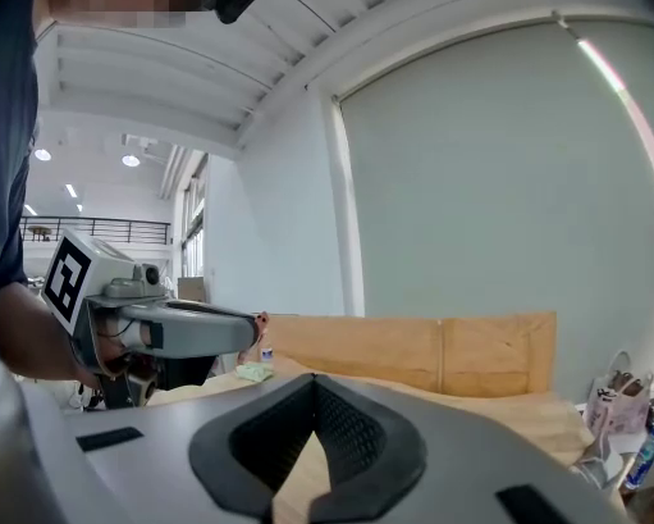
What is the direct line distance between the spot at (x=327, y=345) and the spot at (x=351, y=352)?
[A] 0.149 metres
[B] 0.262 metres
[A] 0.149 metres
How far away from the viewer does the spot at (x=401, y=308) sit?
[A] 0.447 metres
[B] 2.035 metres
[C] 0.954 metres
[D] 0.209 metres
[C] 0.954 metres
Which one is closer to the lens, the spot at (x=256, y=181) or the spot at (x=351, y=352), in this image?
[A] the spot at (x=351, y=352)
[B] the spot at (x=256, y=181)
[A] the spot at (x=351, y=352)
